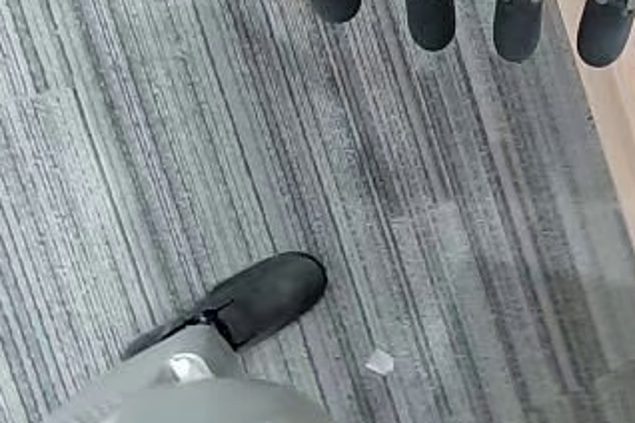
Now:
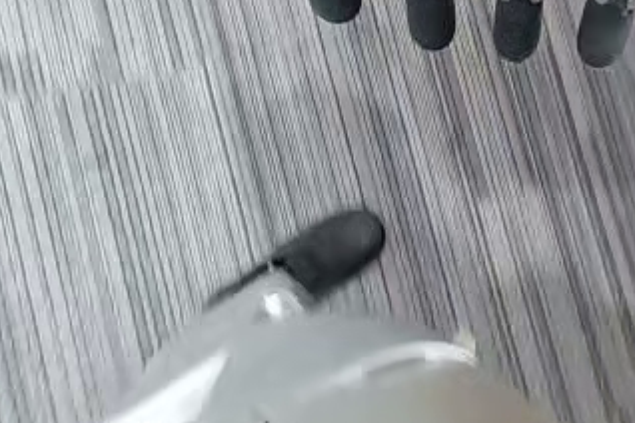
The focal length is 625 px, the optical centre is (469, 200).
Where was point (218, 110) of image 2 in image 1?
[93, 135]
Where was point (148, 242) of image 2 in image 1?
[21, 288]
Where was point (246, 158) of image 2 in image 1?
[130, 189]
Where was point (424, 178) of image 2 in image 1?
[331, 198]
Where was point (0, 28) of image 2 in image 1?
out of view
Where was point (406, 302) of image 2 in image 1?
[317, 328]
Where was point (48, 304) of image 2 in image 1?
out of view
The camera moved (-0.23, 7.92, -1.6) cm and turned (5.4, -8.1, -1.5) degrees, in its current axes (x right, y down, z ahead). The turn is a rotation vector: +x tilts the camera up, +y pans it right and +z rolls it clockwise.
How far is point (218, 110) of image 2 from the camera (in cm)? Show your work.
Match in image 1: (93, 135)
Lens distortion: small
Corrected for the turn = (93, 135) rotated by (-5.4, 8.1, 1.5) degrees = (207, 189)
Disparity in y = 189 − 110 = 79 px
Pixels from centre = 189 − 200 = -11 px
Depth = (focal length × move down − pixels from centre × move ahead) ÷ disparity = (625 × 7.92 − (-11) × (-1.6)) ÷ 79 = (4950 − 17.6) ÷ 79 = 4932.4 ÷ 79 = 62.4 cm
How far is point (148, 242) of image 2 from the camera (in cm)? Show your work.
Match in image 1: (21, 288)
Lens distortion: small
Corrected for the turn = (21, 288) rotated by (-5.4, 8.1, 1.5) degrees = (135, 329)
Disparity in y = 329 − 242 = 87 px
Pixels from centre = 329 − 200 = 129 px
Depth = (focal length × move down − pixels from centre × move ahead) ÷ disparity = (625 × 7.92 − 129 × (-1.6)) ÷ 87 = (4950 − (-206.4)) ÷ 87 = 5156.4 ÷ 87 = 59.3 cm
